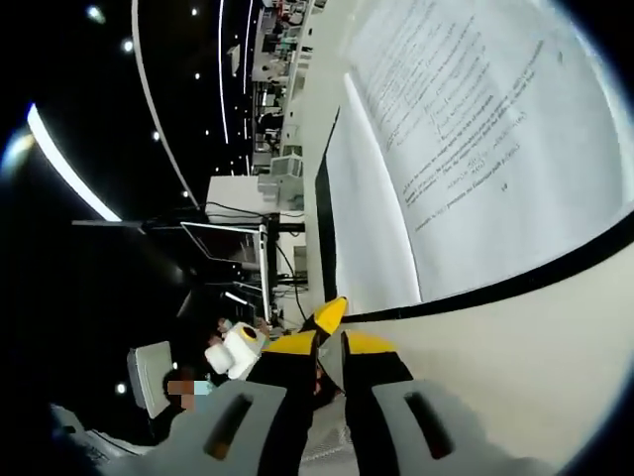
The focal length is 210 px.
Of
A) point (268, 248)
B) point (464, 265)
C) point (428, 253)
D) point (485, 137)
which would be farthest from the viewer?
point (268, 248)

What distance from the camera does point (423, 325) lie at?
0.421 feet

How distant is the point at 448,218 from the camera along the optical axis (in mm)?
107

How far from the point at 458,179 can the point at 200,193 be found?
15.906 feet

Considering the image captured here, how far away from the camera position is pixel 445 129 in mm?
99

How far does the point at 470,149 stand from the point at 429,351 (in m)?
0.130

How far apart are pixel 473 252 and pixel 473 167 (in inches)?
1.77

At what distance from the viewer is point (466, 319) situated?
0.299 feet

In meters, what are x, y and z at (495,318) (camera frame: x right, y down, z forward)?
(0.082, 0.037, 0.071)

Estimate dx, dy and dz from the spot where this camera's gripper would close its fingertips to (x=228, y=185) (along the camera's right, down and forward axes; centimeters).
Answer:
(-215.0, -130.6, 402.7)

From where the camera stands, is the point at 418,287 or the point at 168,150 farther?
the point at 168,150

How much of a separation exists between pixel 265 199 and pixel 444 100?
4250 millimetres

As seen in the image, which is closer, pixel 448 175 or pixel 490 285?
pixel 490 285

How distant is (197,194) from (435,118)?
15.521 ft

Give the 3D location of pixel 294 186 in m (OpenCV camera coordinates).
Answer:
(-0.536, -0.962, 3.525)

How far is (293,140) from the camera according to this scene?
260.4 centimetres

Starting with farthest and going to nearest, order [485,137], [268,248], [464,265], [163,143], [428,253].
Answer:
[163,143] > [268,248] > [428,253] > [464,265] > [485,137]

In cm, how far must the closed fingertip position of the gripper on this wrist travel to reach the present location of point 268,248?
43.5

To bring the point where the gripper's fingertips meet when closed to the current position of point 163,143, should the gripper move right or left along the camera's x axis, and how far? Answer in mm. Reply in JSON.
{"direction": "left", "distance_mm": 2458}

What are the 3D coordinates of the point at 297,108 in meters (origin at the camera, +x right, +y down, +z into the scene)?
(-0.335, -1.602, 2.127)

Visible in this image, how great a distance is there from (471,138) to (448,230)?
0.056 m

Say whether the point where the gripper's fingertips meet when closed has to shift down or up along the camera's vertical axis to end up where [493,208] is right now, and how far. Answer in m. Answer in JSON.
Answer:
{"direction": "up", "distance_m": 0.078}

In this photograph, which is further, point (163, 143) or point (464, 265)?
point (163, 143)

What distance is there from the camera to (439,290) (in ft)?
0.377

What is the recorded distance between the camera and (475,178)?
0.084 m

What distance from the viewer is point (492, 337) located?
0.070 metres

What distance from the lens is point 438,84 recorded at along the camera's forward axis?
0.093 m
